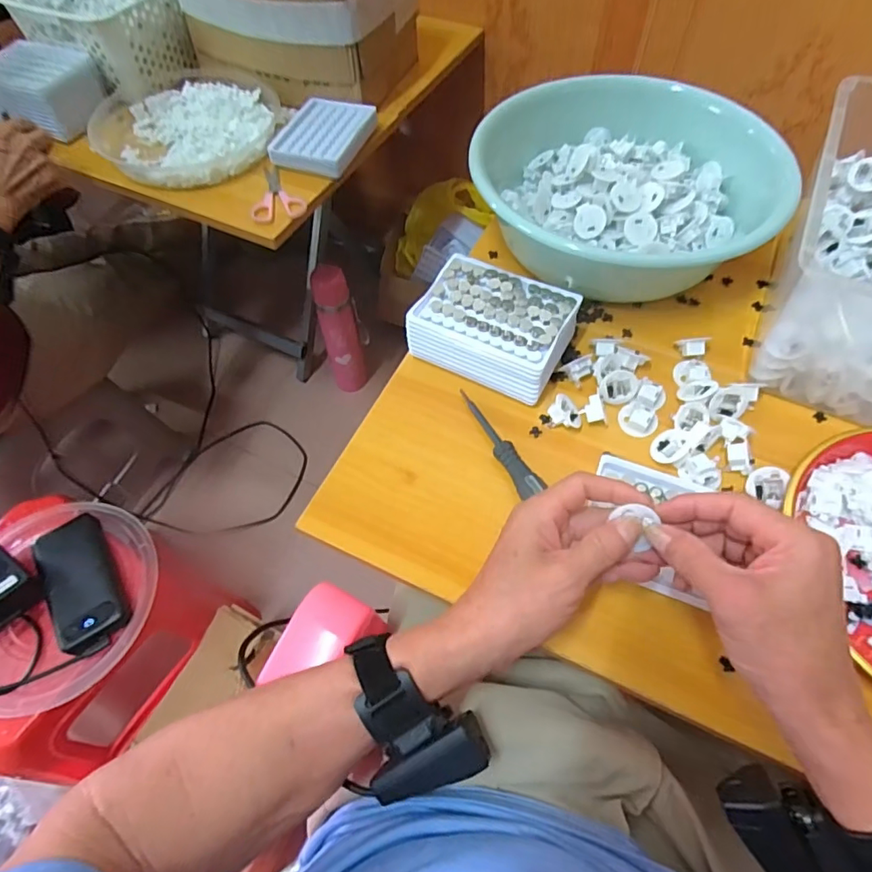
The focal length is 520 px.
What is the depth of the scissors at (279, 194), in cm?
63.3
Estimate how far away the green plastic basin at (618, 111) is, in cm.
53.6
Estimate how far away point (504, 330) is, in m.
0.458
